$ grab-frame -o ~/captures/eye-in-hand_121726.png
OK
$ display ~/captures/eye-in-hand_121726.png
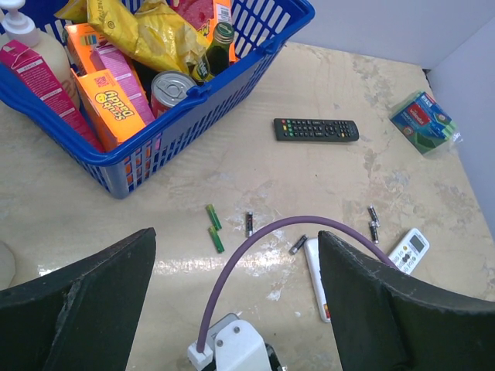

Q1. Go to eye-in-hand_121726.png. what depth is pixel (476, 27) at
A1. roughly 75.8 cm

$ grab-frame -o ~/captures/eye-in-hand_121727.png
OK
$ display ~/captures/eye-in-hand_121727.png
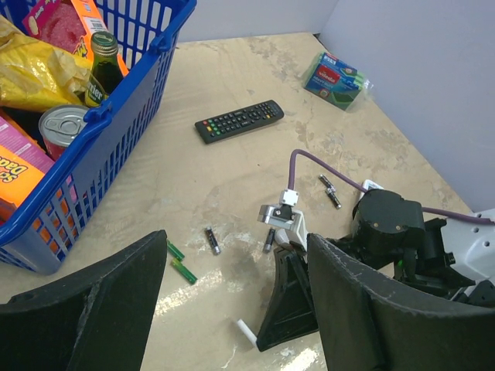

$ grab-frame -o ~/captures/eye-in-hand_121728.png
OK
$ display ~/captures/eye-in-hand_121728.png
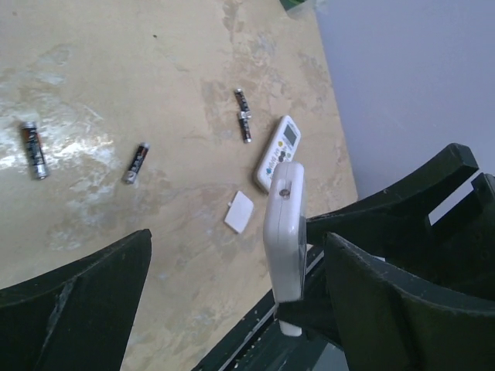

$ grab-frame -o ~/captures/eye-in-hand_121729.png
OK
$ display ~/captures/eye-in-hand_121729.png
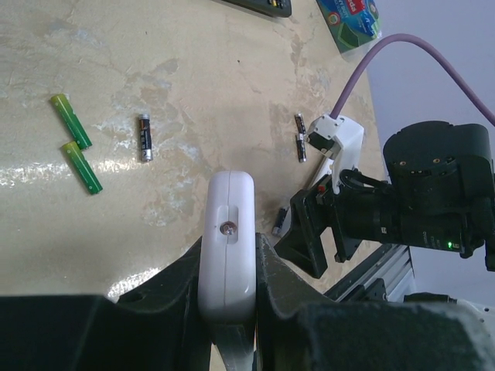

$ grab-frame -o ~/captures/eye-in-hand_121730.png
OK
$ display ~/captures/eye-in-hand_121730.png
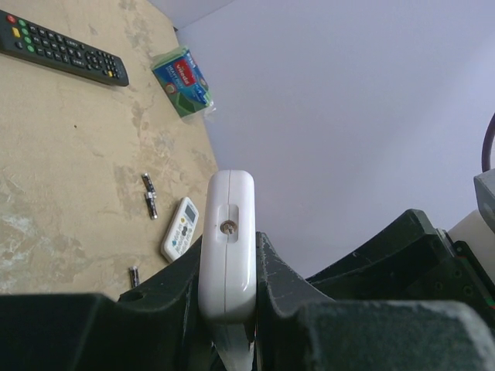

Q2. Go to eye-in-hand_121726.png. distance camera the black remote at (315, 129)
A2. roughly 60.6 cm

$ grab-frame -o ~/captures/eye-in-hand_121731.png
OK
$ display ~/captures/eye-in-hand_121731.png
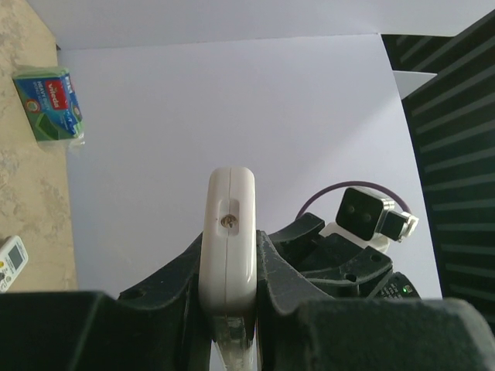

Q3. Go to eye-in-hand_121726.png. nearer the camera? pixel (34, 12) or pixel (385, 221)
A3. pixel (34, 12)

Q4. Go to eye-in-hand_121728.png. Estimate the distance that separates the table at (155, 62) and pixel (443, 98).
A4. roughly 54.6 cm

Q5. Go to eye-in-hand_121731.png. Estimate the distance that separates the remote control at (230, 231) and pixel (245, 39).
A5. roughly 89.1 cm

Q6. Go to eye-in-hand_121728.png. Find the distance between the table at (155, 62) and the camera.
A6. roughly 32.2 cm

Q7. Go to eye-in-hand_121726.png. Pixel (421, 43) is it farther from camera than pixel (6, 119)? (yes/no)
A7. yes

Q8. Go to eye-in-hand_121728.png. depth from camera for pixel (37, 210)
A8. roughly 22.9 cm

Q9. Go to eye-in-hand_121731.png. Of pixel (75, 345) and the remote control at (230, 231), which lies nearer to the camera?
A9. pixel (75, 345)

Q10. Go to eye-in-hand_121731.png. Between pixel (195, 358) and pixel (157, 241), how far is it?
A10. roughly 69.4 cm

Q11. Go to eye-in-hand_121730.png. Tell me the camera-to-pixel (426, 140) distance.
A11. roughly 68.9 cm

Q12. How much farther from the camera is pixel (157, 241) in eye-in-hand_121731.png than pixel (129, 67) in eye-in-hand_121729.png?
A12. 46.4 cm

